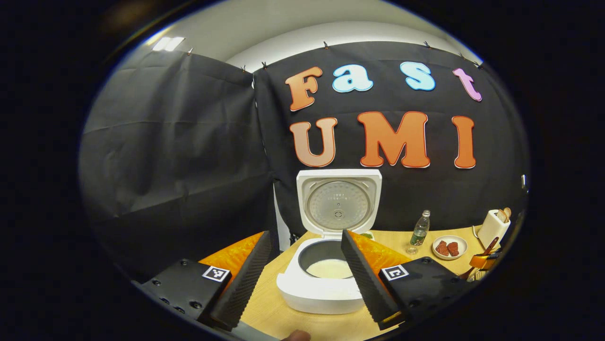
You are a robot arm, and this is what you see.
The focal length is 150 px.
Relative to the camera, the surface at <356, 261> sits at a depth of 9 cm.
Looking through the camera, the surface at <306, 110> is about 85 cm away.
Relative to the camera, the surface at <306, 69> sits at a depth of 80 cm.
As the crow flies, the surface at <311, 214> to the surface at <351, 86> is 73 cm.
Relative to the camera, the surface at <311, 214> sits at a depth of 47 cm.
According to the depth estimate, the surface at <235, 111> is 87 cm from the camera.
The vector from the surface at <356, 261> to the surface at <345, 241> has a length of 3 cm.
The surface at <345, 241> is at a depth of 13 cm.
